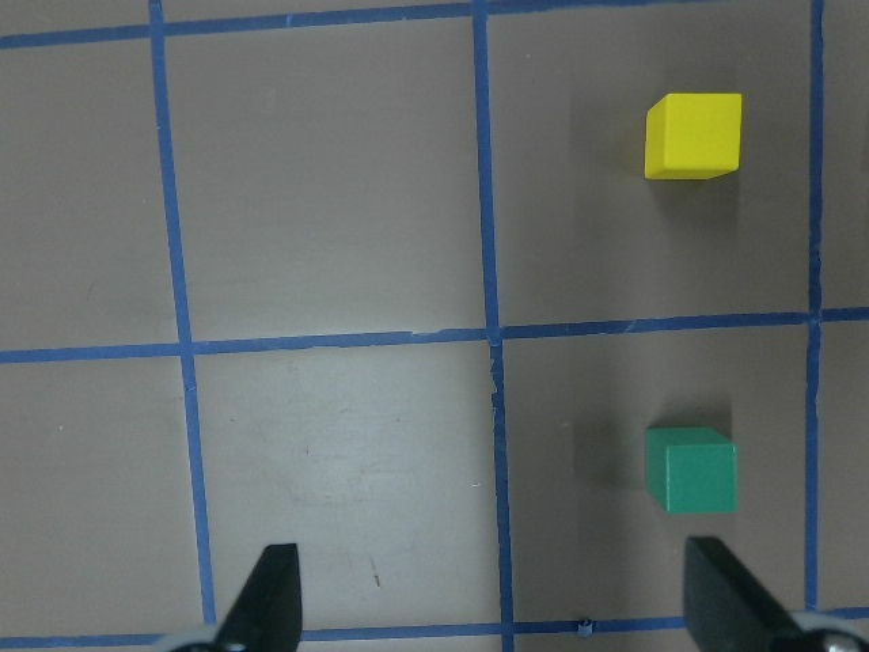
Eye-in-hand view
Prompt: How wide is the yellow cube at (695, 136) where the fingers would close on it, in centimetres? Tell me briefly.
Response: Maybe 6 centimetres.

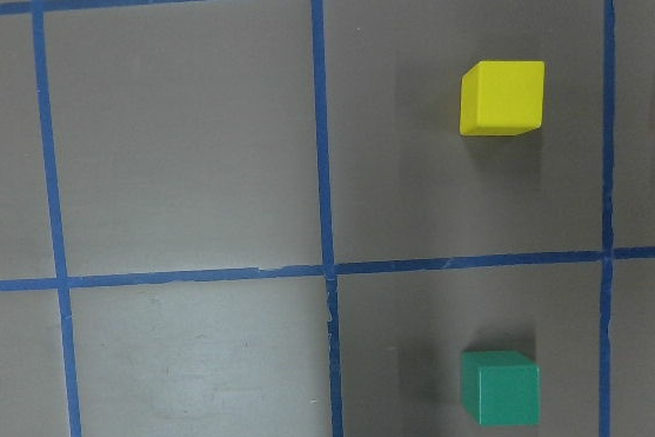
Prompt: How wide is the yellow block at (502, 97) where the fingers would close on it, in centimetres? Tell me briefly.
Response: Maybe 6 centimetres.

